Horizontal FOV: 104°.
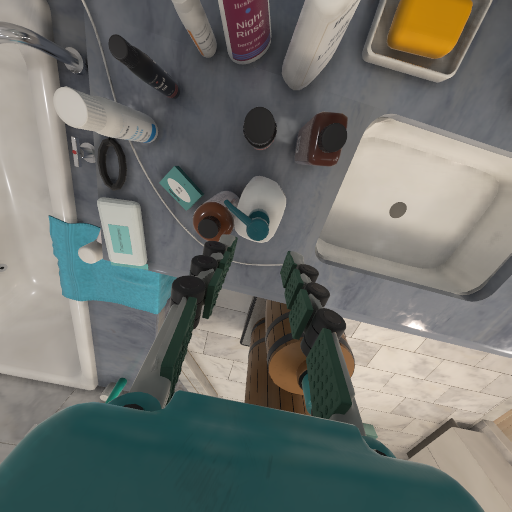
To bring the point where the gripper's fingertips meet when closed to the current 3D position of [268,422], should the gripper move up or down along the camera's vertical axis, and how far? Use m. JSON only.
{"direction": "down", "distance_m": 0.028}

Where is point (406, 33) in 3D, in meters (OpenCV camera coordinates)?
(0.219, -0.323, 0.289)

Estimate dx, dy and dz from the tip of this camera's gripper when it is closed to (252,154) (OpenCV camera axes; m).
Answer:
(-0.009, -0.212, 0.250)

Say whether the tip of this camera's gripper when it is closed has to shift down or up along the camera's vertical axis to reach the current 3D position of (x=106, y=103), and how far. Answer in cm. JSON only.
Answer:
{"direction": "up", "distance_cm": 21.3}

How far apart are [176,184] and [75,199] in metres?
0.595

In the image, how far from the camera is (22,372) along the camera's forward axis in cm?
113.2

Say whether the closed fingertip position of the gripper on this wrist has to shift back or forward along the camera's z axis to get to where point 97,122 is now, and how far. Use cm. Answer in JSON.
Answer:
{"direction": "forward", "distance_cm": 10.5}

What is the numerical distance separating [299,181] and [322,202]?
0.069 meters

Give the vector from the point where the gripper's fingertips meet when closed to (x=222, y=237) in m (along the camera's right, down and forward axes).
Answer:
(-0.028, -0.022, 0.002)

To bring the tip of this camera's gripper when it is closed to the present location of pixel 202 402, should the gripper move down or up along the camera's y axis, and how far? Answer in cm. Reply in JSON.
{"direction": "down", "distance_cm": 2.4}

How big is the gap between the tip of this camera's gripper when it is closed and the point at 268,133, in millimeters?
244

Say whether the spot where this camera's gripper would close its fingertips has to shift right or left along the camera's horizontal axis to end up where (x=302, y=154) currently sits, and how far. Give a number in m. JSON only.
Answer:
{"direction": "right", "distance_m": 0.070}

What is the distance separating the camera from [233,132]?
385 millimetres

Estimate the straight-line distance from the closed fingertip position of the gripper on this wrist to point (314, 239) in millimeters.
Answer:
353

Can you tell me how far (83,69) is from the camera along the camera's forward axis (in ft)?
1.840

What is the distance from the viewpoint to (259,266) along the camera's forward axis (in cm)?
50.8

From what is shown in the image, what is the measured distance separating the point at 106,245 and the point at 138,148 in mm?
235

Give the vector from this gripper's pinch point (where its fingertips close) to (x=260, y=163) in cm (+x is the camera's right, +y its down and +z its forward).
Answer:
(0.7, -19.7, 25.7)

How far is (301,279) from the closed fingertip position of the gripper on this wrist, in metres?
0.037

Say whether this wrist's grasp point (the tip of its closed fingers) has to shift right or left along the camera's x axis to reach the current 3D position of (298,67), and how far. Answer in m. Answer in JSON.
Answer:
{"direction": "right", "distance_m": 0.059}
